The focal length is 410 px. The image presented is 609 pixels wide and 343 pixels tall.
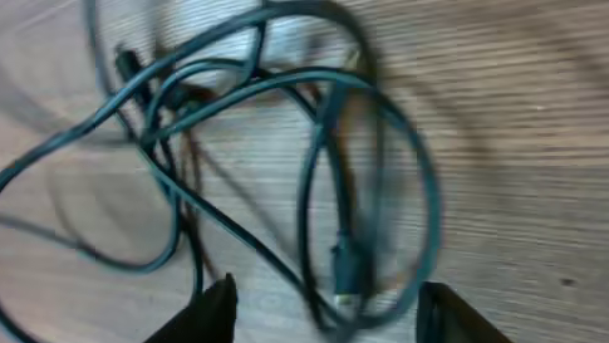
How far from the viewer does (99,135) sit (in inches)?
10.47

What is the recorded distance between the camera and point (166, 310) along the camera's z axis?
270mm

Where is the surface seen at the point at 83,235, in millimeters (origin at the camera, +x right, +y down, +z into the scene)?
(-157, 45, 303)

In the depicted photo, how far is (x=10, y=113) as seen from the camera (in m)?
0.32

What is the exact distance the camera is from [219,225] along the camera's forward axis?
22.7 cm

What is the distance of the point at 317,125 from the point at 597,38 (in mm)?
107

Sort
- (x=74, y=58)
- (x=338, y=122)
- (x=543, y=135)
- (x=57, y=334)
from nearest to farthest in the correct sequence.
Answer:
(x=543, y=135) → (x=338, y=122) → (x=74, y=58) → (x=57, y=334)

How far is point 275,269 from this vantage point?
0.21 metres

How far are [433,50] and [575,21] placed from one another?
0.151 feet

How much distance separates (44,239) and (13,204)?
46mm

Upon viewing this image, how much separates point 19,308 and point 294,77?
1.204 feet

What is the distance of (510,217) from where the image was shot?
0.478 feet

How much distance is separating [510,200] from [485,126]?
1.13 inches

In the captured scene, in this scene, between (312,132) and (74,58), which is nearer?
(312,132)

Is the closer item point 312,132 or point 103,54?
point 312,132

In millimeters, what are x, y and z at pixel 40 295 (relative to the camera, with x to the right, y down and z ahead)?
(-220, 104, 359)

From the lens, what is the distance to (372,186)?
0.17m

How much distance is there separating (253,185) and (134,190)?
0.310ft

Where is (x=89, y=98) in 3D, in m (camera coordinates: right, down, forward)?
(-0.135, -0.046, 0.263)

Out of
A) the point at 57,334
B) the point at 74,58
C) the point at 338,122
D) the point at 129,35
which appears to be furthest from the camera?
the point at 57,334

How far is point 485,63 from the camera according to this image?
13.8 centimetres

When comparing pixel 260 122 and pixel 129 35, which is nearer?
pixel 260 122

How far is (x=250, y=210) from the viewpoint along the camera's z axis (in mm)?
213
